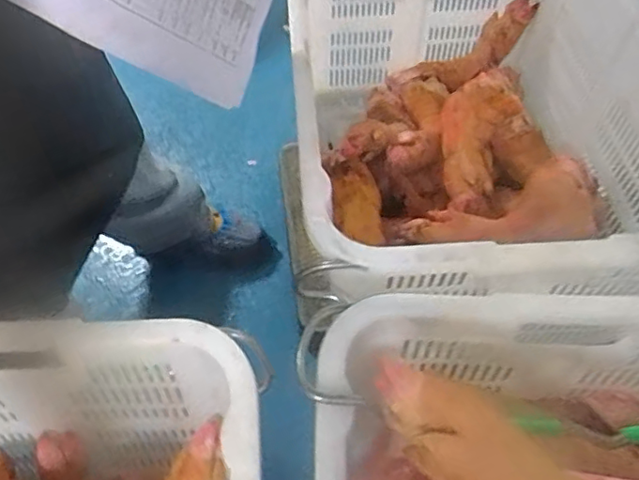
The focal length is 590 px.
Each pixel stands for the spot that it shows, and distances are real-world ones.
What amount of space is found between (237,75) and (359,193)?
29.9cm

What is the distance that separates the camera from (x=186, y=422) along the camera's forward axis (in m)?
0.666

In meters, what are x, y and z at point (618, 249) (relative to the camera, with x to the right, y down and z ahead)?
(0.276, 0.006, 0.576)

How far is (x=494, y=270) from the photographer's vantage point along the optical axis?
603 mm

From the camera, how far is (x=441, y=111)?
103.4 centimetres

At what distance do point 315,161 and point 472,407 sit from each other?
312 millimetres

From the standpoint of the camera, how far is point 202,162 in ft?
4.336

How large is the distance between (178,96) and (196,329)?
959 millimetres

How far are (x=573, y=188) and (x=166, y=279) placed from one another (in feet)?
2.470

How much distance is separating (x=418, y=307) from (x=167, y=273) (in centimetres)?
74.5

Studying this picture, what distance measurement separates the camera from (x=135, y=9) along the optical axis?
23.03 inches

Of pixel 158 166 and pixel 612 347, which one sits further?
pixel 158 166

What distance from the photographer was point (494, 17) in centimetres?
109.5

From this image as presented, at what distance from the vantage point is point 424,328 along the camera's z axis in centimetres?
55.6

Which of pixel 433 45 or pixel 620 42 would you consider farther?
pixel 433 45

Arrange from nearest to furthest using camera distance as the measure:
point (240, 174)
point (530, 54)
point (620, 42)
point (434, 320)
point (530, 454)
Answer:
point (530, 454) < point (434, 320) < point (620, 42) < point (530, 54) < point (240, 174)

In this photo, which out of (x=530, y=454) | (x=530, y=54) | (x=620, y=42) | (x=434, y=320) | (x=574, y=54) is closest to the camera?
(x=530, y=454)

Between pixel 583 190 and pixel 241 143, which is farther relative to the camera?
pixel 241 143

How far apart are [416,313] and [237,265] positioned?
65.6 cm

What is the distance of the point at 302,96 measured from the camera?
71.3cm

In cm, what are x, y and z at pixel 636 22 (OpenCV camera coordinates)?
(40.4, -28.2, 77.5)

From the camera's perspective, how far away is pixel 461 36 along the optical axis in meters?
1.125

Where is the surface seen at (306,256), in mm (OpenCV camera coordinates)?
(-26, 27, 1018)
